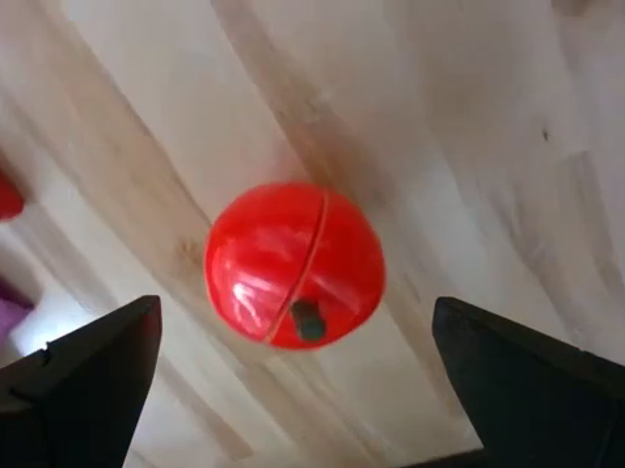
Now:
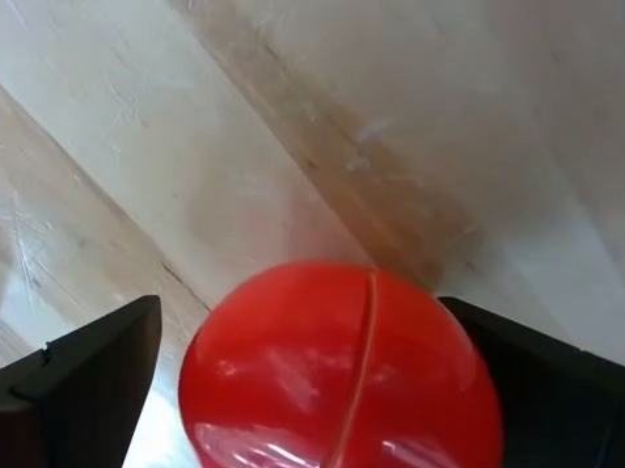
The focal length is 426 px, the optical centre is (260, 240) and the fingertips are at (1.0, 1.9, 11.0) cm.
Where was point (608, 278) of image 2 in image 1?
[462, 214]
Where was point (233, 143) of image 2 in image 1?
[234, 96]
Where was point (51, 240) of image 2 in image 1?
[93, 146]
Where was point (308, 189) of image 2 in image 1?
[278, 131]
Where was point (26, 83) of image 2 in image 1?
[99, 35]
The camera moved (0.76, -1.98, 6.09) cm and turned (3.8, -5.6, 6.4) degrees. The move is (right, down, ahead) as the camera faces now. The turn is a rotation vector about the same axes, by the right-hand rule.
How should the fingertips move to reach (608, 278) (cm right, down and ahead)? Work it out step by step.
In image 1: (462, 214)
Lens distortion: small
With the camera's turn undone = (462, 214) rotated by (-3.8, 5.6, -6.4) degrees = (512, 216)
Disparity in x = 512 − 608 = -96 px
Pixels from centre = 512 − 260 = 252 px
Depth = (focal length × move right − pixels from centre × move ahead) ÷ disparity = (426 × 0.76 − 252 × 6.09) ÷ (-96) = (323.76 − 1534.68) ÷ (-96) = -1210.92 ÷ (-96) = 12.6 cm
Right of the camera ≈ 10.5 cm
Down from the camera ≈ 1.2 cm
From the fingertips = (right, down, depth) − fingertips = (10.5, 1.2, 12.6) − (1.0, 1.9, 11.0) = (9.5, -0.7, 1.6) cm
Would closing now pinch that exact spot? no
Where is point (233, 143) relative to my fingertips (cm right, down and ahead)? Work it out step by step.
In image 1: (234, 96)
Lens distortion: small
With the camera's turn undone = (234, 96) rotated by (-3.8, 5.6, -6.4) degrees = (262, 129)
Disparity in x = 262 − 233 = 29 px
Pixels from centre = 262 − 260 = 2 px
Depth = (focal length × move right − pixels from centre × move ahead) ÷ disparity = (426 × 0.76 − 2 × 6.09) ÷ 29 = (323.76 − 12.18) ÷ 29 = 311.58 ÷ 29 = 10.7 cm
Right of the camera = (x − centre x) × depth ÷ focal length = (233 − 260) × 10.7 ÷ 426 = -0.7 cm
Down from the camera = (y − centre y) × depth ÷ focal length = (143 − 240) × 10.7 ÷ 426 = -2.4 cm
From the fingertips = (right, down, depth) − fingertips = (-0.7, -2.4, 10.7) − (1.0, 1.9, 11.0) = (-1.7, -4.3, -0.3) cm
Would closing now pinch that exact spot? no
